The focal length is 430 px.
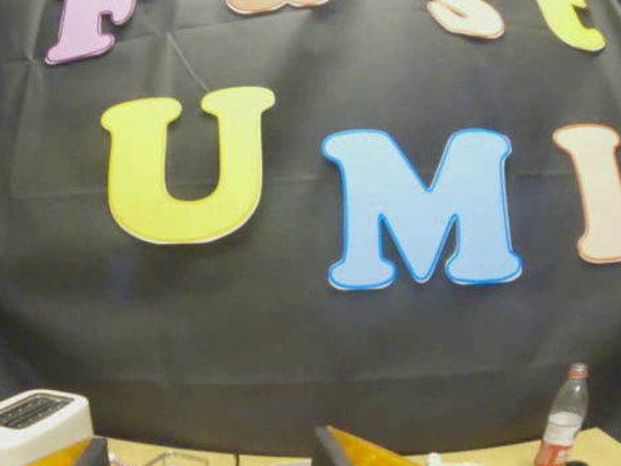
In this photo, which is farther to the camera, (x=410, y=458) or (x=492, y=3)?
(x=492, y=3)

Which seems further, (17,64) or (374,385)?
(17,64)

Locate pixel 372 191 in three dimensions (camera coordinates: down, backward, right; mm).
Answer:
(-89, -794, 120)

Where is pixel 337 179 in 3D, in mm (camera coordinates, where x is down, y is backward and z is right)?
(-114, -795, 52)

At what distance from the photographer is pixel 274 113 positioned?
2.683 feet

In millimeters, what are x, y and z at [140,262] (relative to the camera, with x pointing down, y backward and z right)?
(65, -767, -325)

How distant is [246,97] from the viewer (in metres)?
0.813

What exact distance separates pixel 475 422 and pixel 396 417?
0.562 ft

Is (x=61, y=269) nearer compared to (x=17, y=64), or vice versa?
(x=61, y=269)

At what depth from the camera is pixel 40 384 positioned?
72.9cm

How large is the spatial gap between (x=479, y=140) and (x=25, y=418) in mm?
975

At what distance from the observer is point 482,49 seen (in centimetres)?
84.0

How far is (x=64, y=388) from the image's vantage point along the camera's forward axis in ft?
2.405

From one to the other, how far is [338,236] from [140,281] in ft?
1.280

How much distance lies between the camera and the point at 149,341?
0.751 m

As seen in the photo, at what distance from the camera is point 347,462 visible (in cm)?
12.1

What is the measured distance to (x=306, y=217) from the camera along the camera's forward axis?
2.573ft

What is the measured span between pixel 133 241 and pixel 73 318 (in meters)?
0.227

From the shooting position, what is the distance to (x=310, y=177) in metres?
0.796

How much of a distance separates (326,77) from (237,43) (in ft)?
0.721

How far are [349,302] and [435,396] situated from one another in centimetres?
27.2
